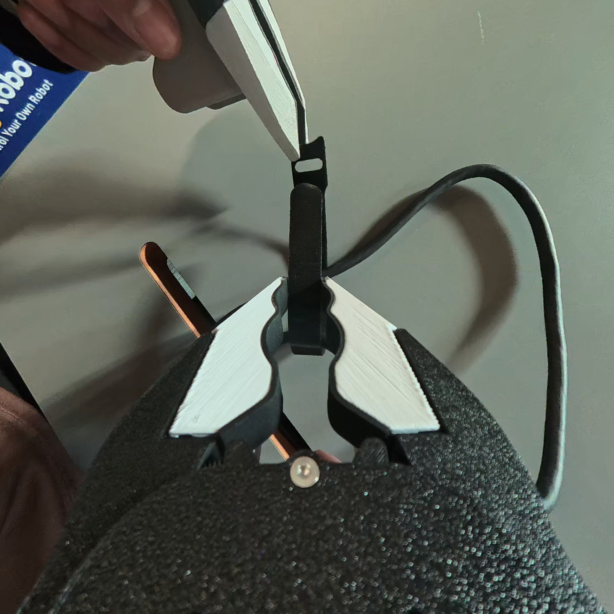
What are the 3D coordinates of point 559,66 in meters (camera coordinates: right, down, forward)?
(0.153, -0.145, 0.156)

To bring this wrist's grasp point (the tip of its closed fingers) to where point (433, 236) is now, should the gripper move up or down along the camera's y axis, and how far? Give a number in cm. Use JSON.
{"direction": "up", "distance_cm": 3.2}

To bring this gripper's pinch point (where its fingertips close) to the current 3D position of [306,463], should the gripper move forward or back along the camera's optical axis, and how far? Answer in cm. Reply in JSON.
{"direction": "back", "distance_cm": 9.9}

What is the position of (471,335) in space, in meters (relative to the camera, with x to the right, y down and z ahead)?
(0.104, 0.018, 0.164)

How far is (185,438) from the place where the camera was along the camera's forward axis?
62 mm

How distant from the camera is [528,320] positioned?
6.20 inches

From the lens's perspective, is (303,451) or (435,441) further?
(303,451)

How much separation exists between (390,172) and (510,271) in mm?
99

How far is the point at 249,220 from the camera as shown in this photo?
19.3 centimetres

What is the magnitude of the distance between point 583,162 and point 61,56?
29.9cm

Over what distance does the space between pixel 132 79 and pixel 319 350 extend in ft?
0.889

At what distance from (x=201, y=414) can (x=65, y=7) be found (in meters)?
0.194

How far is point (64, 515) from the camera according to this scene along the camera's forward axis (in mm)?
182

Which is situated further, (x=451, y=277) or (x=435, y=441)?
(x=451, y=277)

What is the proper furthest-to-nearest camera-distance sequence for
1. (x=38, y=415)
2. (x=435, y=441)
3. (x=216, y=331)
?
(x=38, y=415)
(x=216, y=331)
(x=435, y=441)

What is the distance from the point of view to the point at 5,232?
0.238 m

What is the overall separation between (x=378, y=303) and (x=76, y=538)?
0.163 m

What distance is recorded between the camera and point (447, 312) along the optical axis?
16.7 cm

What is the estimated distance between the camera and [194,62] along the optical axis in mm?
120

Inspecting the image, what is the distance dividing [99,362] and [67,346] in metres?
0.035

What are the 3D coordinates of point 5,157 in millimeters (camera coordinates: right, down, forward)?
(-289, -143, 247)

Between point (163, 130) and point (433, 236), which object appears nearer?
point (433, 236)

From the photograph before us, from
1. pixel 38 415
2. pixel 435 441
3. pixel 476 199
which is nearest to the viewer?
pixel 435 441

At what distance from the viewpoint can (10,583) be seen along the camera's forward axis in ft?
0.478

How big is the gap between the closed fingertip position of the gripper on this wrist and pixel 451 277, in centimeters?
9.5

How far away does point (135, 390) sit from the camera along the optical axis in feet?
0.686

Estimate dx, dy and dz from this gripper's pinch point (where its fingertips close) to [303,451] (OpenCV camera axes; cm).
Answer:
(-0.2, 11.5, 2.7)
